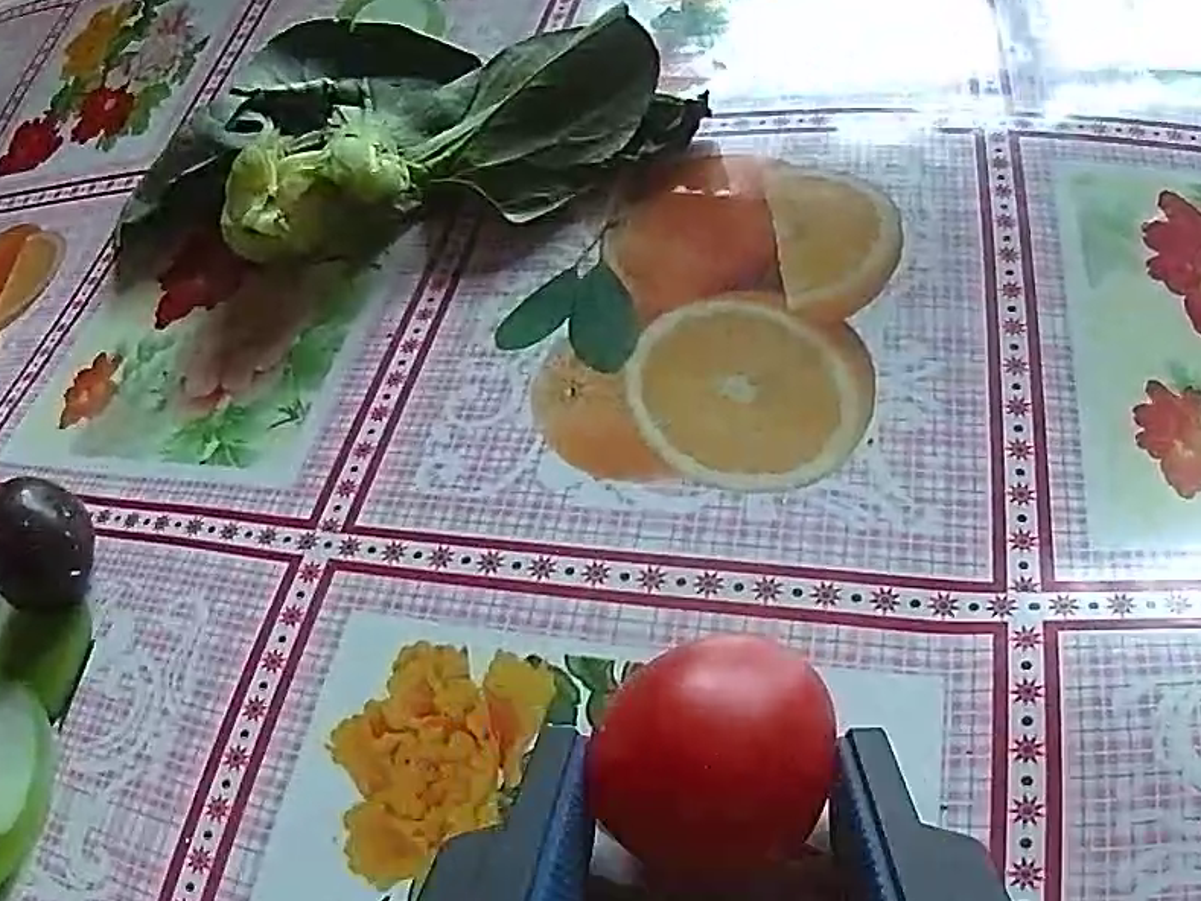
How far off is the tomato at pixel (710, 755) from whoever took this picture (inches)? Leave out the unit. 4.2
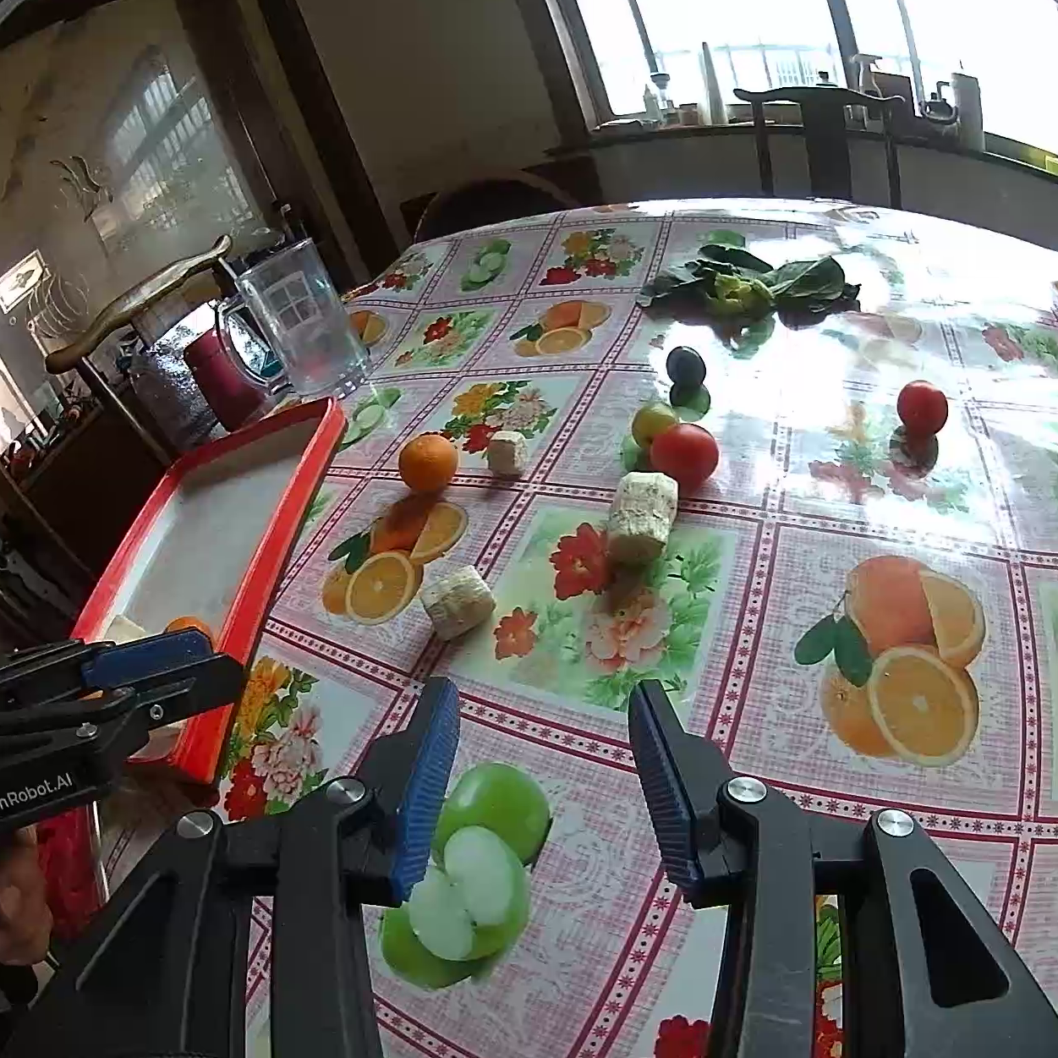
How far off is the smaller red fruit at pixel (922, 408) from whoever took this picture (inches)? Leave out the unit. 8.3
